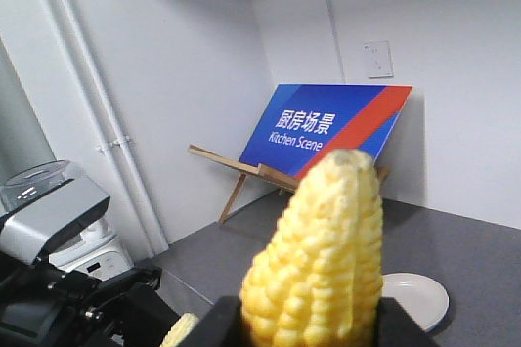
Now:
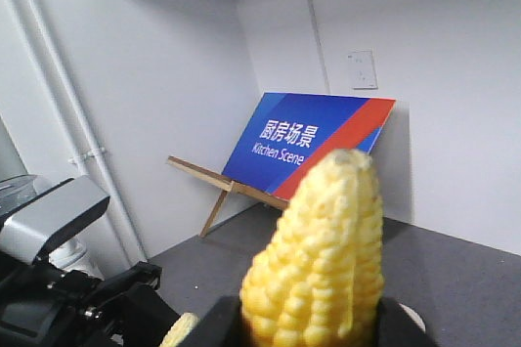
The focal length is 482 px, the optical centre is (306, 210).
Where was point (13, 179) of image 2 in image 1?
[45, 165]
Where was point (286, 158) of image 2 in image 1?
[305, 145]
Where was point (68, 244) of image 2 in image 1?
[99, 227]
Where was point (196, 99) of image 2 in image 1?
[215, 90]
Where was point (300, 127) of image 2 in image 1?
[317, 115]
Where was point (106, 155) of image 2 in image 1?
[130, 144]
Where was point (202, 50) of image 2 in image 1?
[220, 43]
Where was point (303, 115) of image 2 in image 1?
[319, 104]
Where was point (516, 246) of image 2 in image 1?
out of view
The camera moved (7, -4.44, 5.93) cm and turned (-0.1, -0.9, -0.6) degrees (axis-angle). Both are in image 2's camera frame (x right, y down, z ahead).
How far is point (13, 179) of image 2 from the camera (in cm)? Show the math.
Match in image 1: (45, 165)
Lens distortion: small
Corrected for the turn = (45, 165) rotated by (0.1, 0.9, 0.6) degrees = (55, 162)
Disparity in x = 55 - 13 = 42 px
Pixels from centre = 55 - 306 = -251 px
Depth = (focal length * move right - pixels from centre * move ahead) / disparity = (482 * 7 - (-251) * 5.93) / 42 = (3374 - (-1488.43)) / 42 = 4862.43 / 42 = 115.8 cm
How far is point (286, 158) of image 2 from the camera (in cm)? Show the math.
Match in image 1: (305, 145)
Lens distortion: small
Corrected for the turn = (305, 145) rotated by (0.1, 0.9, 0.6) degrees = (313, 144)
Disparity in x = 313 - 286 = 27 px
Pixels from centre = 313 - 306 = 7 px
Depth = (focal length * move right - pixels from centre * move ahead) / disparity = (482 * 7 - 7 * 5.93) / 27 = (3374 - 41.51) / 27 = 3332.49 / 27 = 123.4 cm
